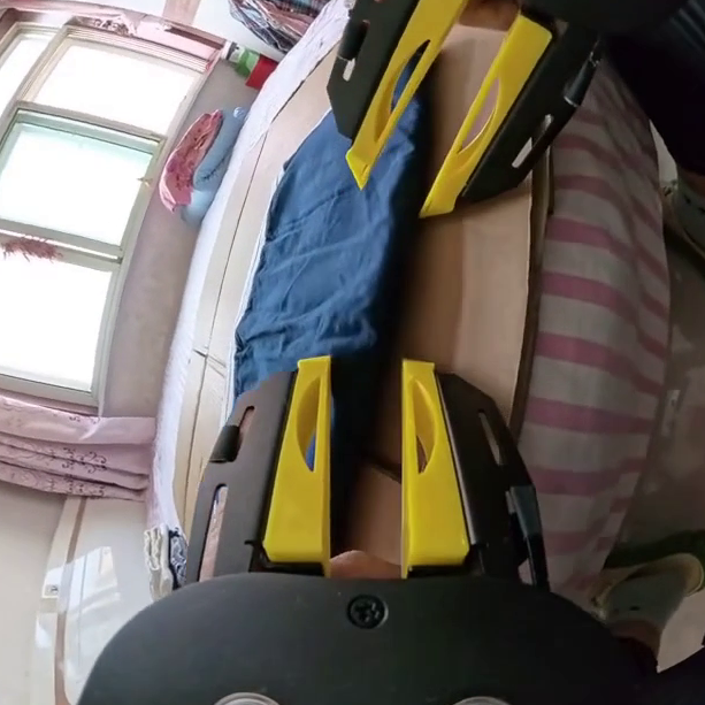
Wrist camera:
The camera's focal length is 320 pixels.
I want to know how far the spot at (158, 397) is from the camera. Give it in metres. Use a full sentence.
In this image, the depth of the spot at (158, 397) is roughly 2.90 metres.
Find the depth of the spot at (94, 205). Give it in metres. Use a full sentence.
Measured from the camera, the spot at (94, 205) is 2.62 metres away.
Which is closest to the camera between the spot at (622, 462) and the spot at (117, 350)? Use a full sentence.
Of the spot at (622, 462) and the spot at (117, 350), the shallower in depth is the spot at (622, 462).
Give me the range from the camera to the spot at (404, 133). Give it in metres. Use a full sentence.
From where the picture was taken, the spot at (404, 133) is about 0.28 metres away.
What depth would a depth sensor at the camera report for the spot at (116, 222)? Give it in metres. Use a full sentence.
In camera coordinates, the spot at (116, 222) has a depth of 2.77 metres.
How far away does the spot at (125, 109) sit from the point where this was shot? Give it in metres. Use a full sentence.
Looking through the camera, the spot at (125, 109) is about 2.57 metres away.
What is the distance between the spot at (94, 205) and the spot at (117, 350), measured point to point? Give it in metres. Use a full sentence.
Measured point to point, the spot at (94, 205) and the spot at (117, 350) are 1.63 metres apart.
